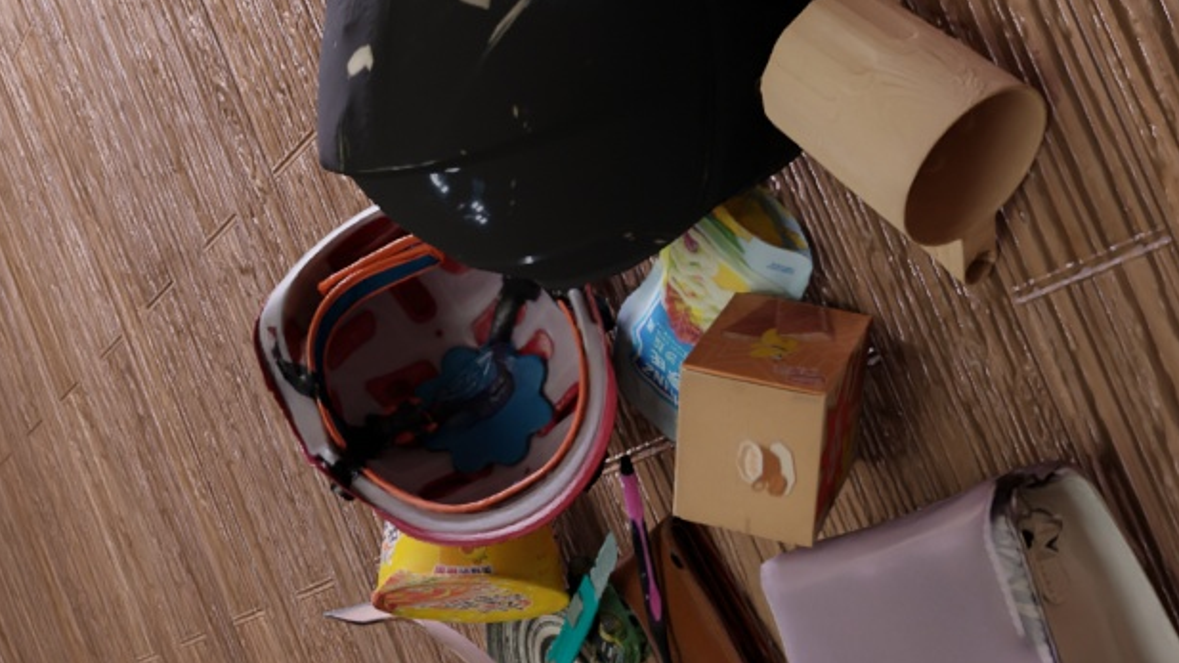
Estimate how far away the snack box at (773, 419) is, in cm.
92.1
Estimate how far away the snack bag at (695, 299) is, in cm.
101.6
